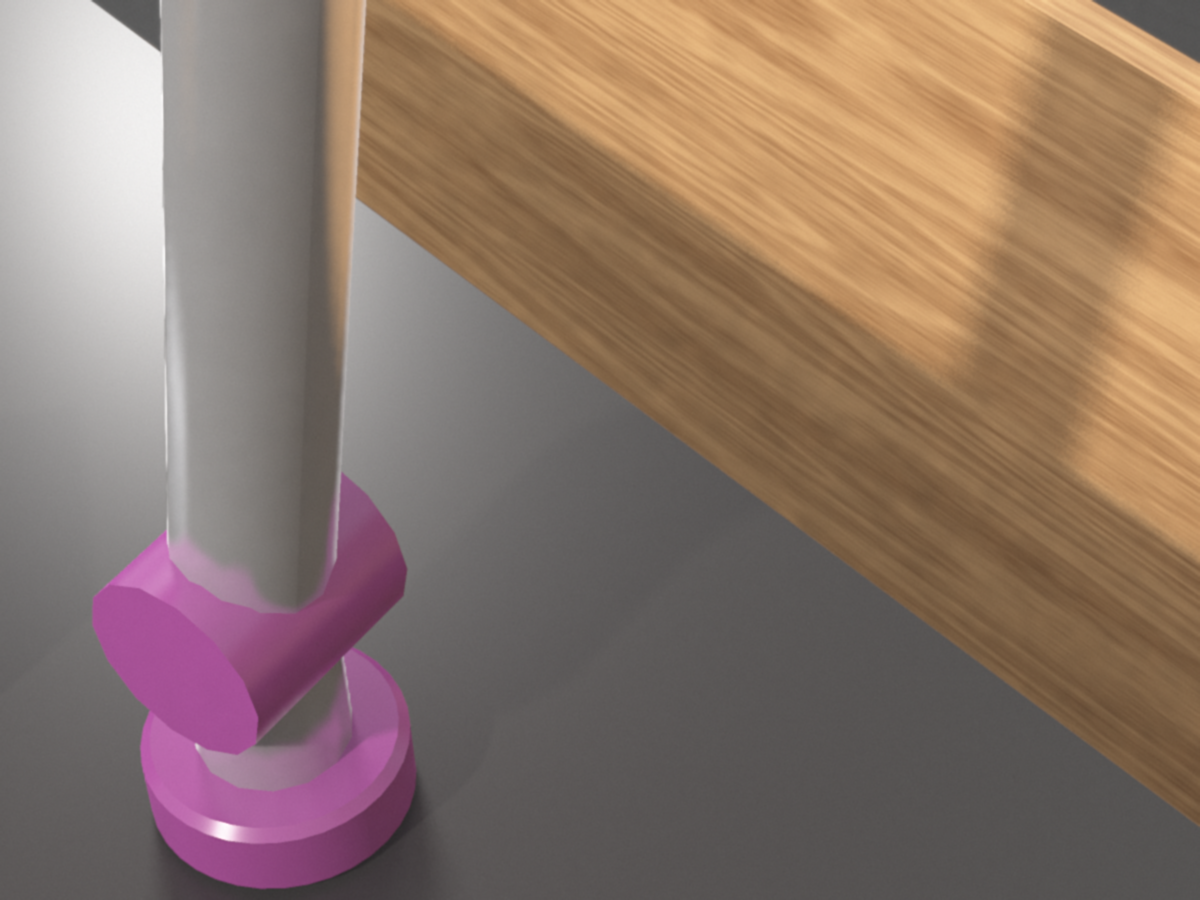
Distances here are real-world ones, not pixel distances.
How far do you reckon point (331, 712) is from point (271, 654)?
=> 0.07 m
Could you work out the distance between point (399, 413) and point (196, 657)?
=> 0.28 m
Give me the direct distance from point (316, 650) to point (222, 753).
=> 0.07 m
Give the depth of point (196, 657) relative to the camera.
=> 1.14 m
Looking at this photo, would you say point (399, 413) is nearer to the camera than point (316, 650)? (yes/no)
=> no
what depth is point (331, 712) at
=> 1.20 m
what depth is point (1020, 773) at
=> 1.25 m
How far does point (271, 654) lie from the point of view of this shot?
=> 1.14 m
